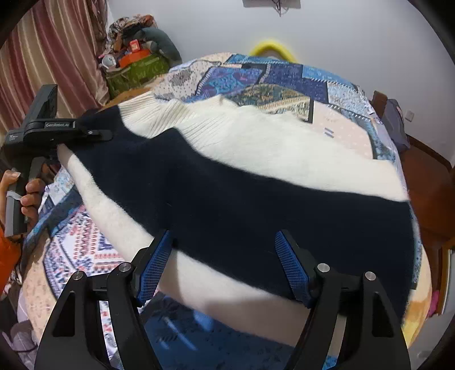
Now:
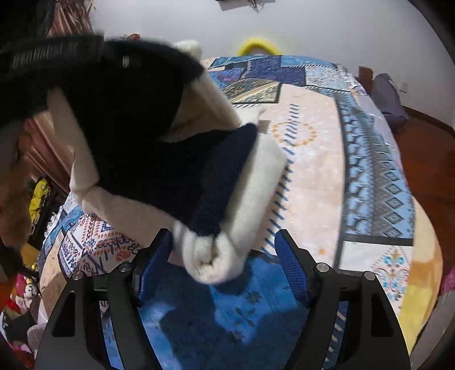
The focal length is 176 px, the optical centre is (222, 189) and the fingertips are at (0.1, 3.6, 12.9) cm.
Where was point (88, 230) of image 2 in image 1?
[81, 244]
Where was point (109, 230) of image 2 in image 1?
[110, 250]
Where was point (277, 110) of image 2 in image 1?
[314, 133]
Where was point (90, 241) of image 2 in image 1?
[86, 261]
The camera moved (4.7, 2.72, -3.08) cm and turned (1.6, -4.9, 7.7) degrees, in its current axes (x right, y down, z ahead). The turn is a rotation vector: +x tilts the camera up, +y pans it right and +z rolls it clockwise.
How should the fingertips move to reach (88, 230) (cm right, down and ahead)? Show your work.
Match in image 1: (81, 244)
Lens distortion: too large to triangulate
Estimated depth: about 17.5 cm
Right of the camera: about -17.5 cm
Down from the camera: about 5.4 cm
Offset = (right, down, depth) - fingertips = (-17.5, 5.4, 17.5) - (0.1, 3.6, 12.9) = (-17.6, 1.8, 4.6) cm
Between the fingers? no
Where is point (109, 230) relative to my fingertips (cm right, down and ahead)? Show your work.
Match in image 1: (110, 250)
Lens distortion: too large to triangulate
Estimated depth: about 17.5 cm
Right of the camera: about -13.4 cm
Down from the camera: about 5.0 cm
Offset = (right, down, depth) - fingertips = (-13.4, 5.0, 17.5) - (0.1, 3.6, 12.9) = (-13.5, 1.4, 4.6) cm
Between the fingers? no
